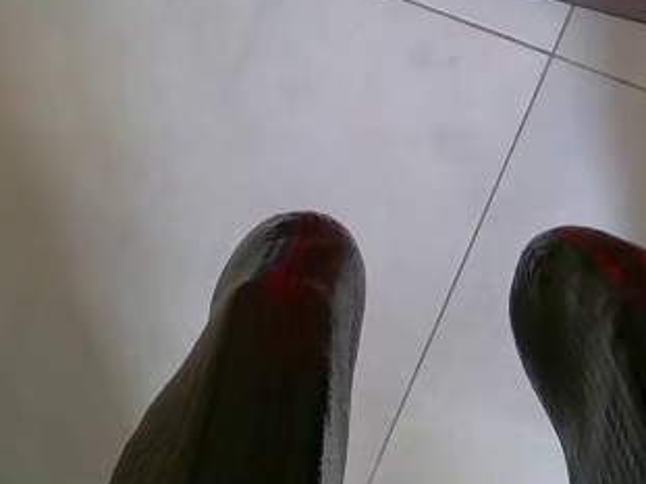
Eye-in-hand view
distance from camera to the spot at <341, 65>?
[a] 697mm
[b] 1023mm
[a] 697mm
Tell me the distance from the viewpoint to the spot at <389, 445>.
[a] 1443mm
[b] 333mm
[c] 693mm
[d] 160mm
[c] 693mm
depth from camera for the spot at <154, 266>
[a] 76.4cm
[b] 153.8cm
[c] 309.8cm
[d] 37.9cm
[a] 76.4cm
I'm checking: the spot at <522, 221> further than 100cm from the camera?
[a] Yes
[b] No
[b] No
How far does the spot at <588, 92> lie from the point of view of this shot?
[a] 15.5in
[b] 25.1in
[b] 25.1in
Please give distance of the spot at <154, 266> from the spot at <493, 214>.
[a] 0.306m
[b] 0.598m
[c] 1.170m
[a] 0.306m
